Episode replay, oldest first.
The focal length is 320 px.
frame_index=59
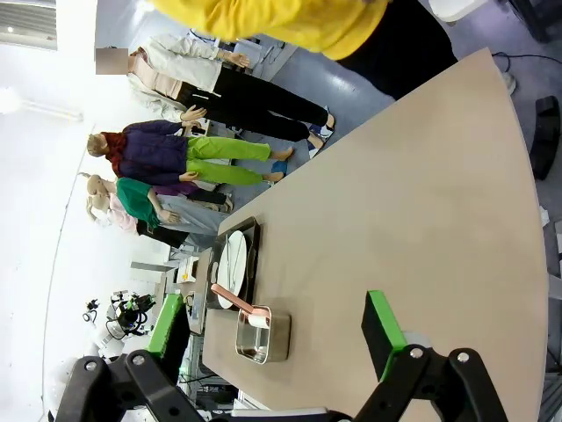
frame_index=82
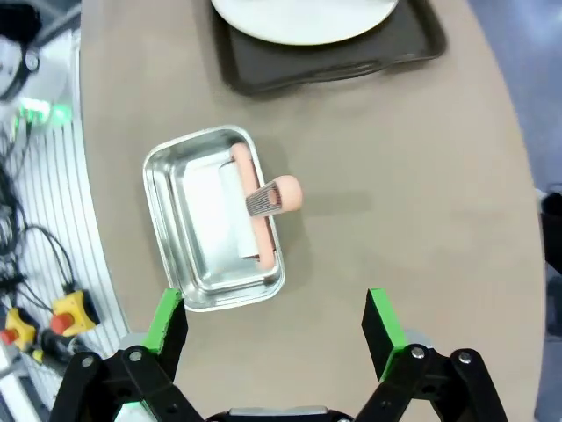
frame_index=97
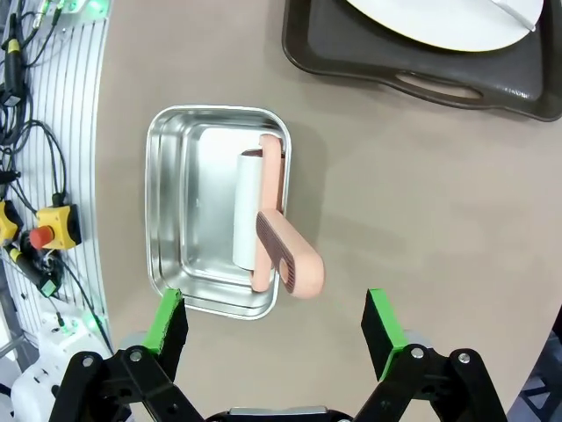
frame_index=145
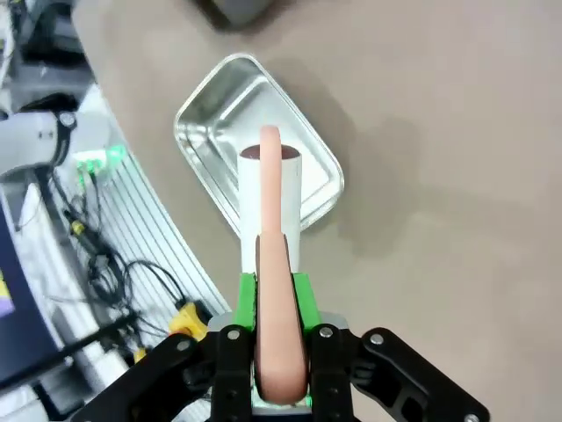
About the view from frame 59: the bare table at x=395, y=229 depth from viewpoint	468 millimetres
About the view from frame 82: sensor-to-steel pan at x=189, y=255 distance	371 millimetres
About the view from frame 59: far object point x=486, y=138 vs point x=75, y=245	point x=75, y=245
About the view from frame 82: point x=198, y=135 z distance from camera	318 millimetres
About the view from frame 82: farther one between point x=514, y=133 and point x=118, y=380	point x=514, y=133
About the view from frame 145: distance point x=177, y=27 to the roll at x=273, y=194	352 millimetres
